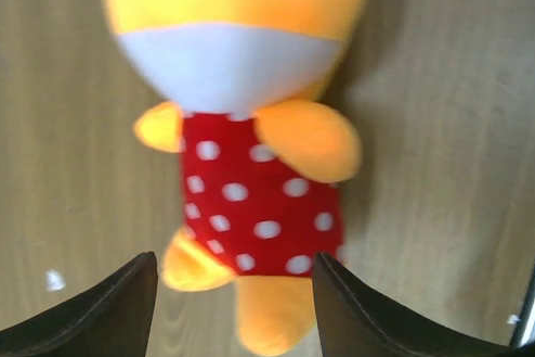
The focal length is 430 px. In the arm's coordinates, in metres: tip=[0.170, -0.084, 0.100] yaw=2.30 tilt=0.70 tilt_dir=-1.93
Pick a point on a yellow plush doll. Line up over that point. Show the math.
Yellow plush doll: at (237, 32)
Where the gripper would land: (257, 242)
Gap right in the image ≈ 0.000 m
Gap up in the image ≈ 0.076 m
Image right, in the arm's axes = (cos(yaw), sin(yaw)) = (cos(2.30), sin(2.30)) = (-0.666, 0.746)
Image up, in the arm's axes = (-sin(yaw), cos(yaw)) = (-0.746, -0.666)
Move = gap right × image right + gap up × image up = 0.000 × (-0.666, 0.746) + 0.076 × (-0.746, -0.666) = (-0.057, -0.051) m
Target = tip + move = (0.170, -0.084) + (-0.057, -0.051) = (0.113, -0.135) m
Distance to move = √((-0.057)² + (-0.051)²) = 0.076 m
Already lined up (within 0.02 m)? 0.076 ≥ 0.02, so no
